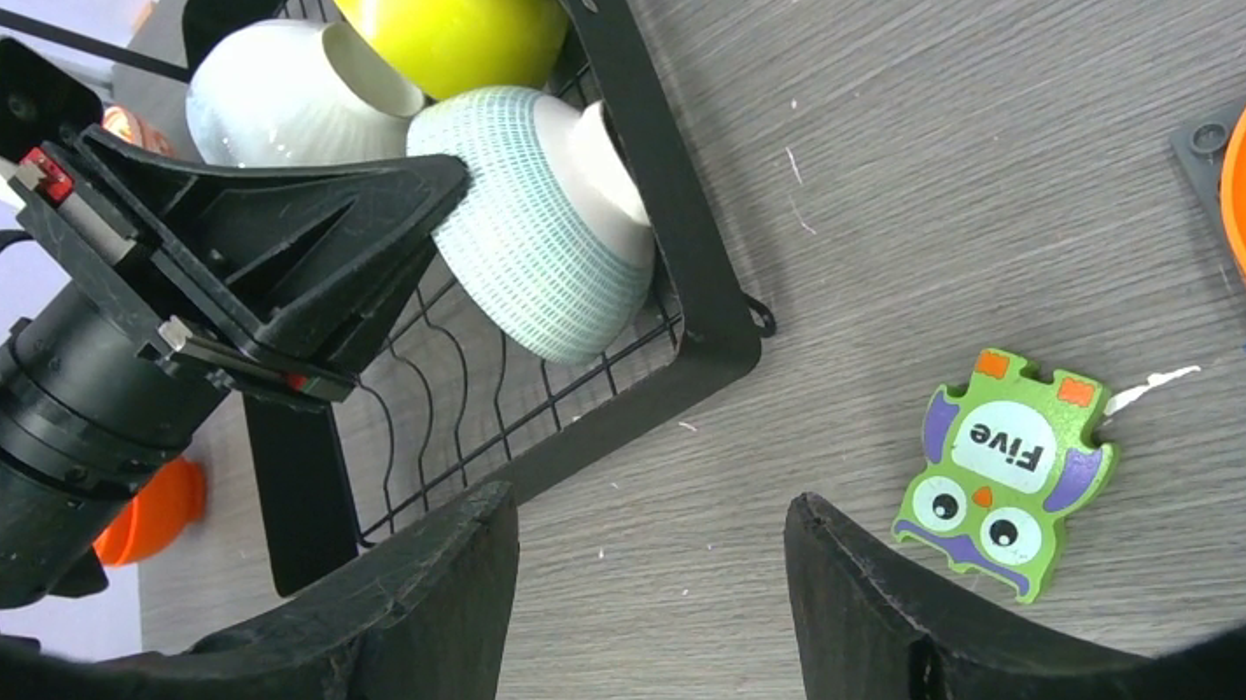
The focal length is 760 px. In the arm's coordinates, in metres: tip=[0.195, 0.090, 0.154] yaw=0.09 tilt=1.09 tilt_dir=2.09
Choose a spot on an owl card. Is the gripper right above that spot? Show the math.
Owl card: at (1015, 471)
Spot straight below the gripper: (915, 487)
Offset right in the picture ~ 0.038 m
Offset up in the picture ~ 0.006 m
Picture right, in the arm's axes = (cos(yaw), sin(yaw)) = (cos(0.09), sin(0.09)) = (0.996, 0.090)
Picture up, in the arm's axes = (-sin(yaw), cos(yaw)) = (-0.090, 0.996)
Move = offset right * picture right + offset up * picture up = 0.038 * (0.996, 0.090) + 0.006 * (-0.090, 0.996) = (0.037, 0.009) m
Target = tip + move = (0.195, 0.090) + (0.037, 0.009) = (0.232, 0.099) m
Length of the move = sqrt(0.037**2 + 0.009**2) = 0.038 m
Lined up (within 0.02 m)? 0.038 >= 0.02, so no
